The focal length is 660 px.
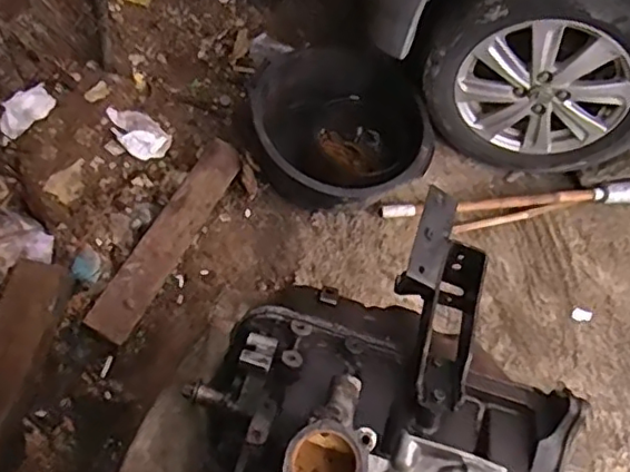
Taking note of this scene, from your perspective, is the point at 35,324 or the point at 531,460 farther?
the point at 35,324

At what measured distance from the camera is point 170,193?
5.075ft

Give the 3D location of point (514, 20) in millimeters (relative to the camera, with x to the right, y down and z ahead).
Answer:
(425, -458, 1407)

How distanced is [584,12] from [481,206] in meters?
0.521

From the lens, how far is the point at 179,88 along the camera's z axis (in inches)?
66.98

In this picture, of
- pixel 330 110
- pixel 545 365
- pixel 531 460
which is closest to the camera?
pixel 531 460

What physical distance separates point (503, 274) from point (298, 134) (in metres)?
0.612

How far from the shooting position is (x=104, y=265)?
1.432m

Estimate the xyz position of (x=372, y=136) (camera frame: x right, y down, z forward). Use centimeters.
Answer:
(14.6, -25.4, 168.9)

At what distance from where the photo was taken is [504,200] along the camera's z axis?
167.5 centimetres

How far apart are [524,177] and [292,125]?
0.626m

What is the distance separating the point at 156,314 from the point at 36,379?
0.269 meters

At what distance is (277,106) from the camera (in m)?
1.653

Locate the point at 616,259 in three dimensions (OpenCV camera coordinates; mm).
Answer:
(750, 60, 1648)

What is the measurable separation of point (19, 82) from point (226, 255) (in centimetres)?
58.8

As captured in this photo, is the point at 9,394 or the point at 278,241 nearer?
the point at 9,394

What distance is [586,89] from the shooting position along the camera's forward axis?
4.955ft

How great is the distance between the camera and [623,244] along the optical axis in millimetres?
1668

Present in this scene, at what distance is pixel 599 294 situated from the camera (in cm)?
160.0

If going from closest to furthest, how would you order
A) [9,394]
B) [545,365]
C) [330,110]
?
[9,394]
[545,365]
[330,110]

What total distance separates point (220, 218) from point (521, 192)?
0.784 metres

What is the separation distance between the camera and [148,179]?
1.550 m
